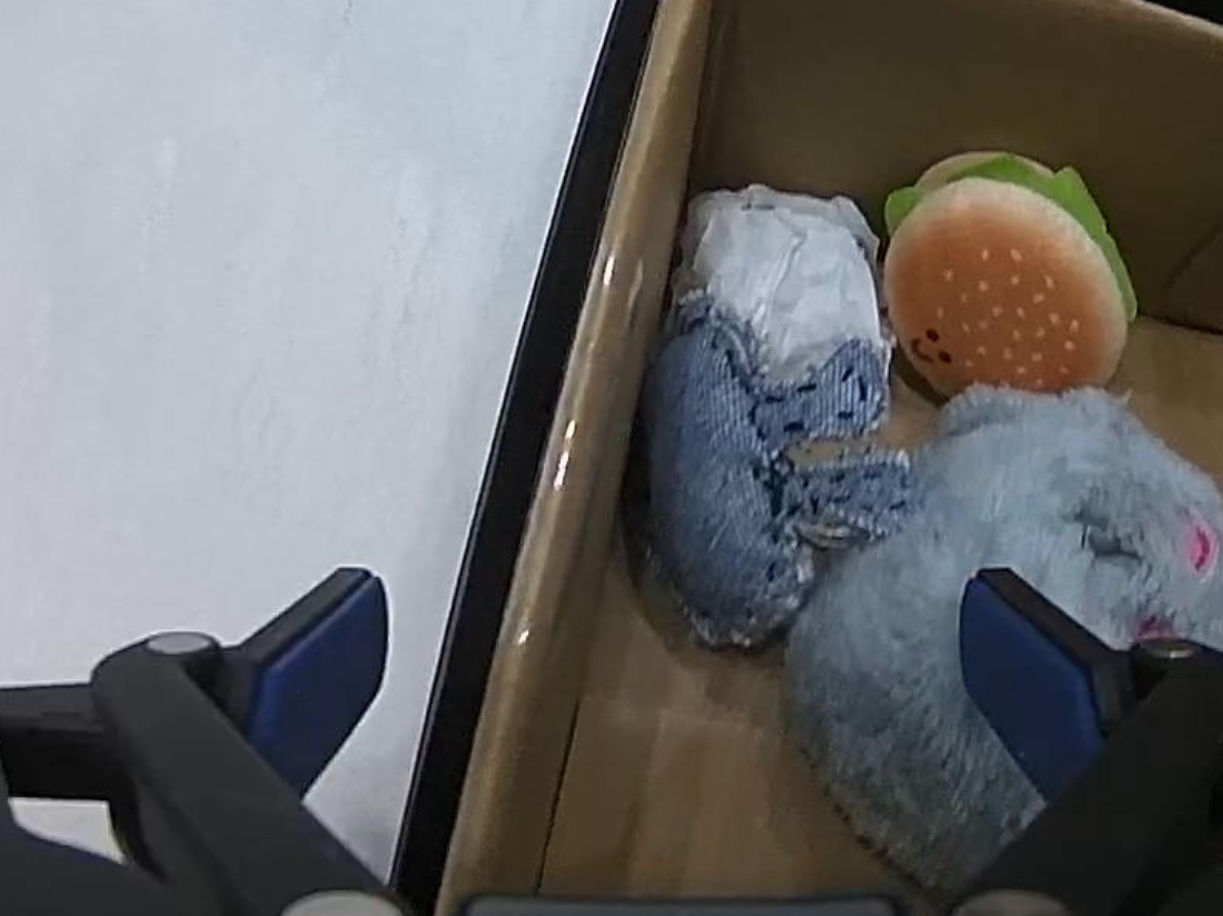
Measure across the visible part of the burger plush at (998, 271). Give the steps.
Real span ~ 4.9 cm
Endpoints: (883, 278), (1125, 265)
Span in pixels = sqrt((1125 - 883)**2 + (278 - 265)**2) = 242 px
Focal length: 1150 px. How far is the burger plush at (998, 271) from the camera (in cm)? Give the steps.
Depth = focal length * real span / span in pixels = 1150 * 4.9 / 242 = 23.3 cm
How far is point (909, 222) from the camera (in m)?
0.222
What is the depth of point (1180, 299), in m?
0.256
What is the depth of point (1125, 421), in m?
0.198
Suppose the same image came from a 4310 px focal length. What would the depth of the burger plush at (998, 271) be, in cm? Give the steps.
Depth = focal length * real span / span in pixels = 4310 * 4.9 / 242 = 87.3 cm
